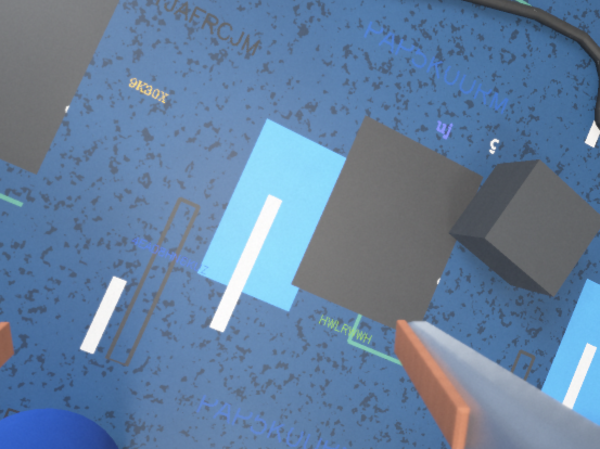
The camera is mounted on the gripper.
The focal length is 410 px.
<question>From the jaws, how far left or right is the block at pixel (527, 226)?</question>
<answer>11.4 cm right</answer>
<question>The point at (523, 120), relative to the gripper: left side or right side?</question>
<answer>right</answer>
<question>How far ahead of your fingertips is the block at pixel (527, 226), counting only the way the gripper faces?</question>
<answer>around 6.9 cm</answer>
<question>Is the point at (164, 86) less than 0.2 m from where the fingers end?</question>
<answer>yes</answer>
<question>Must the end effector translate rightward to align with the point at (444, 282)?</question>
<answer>yes</answer>
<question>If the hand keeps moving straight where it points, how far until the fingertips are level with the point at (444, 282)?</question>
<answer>around 8.1 cm</answer>
